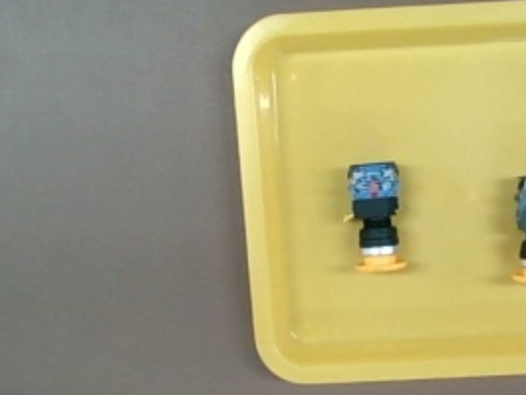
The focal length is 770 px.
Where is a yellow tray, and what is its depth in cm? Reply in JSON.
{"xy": [302, 334], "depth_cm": 59.8}
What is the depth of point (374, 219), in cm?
55.5
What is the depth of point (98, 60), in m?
0.556
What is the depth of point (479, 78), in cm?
55.7
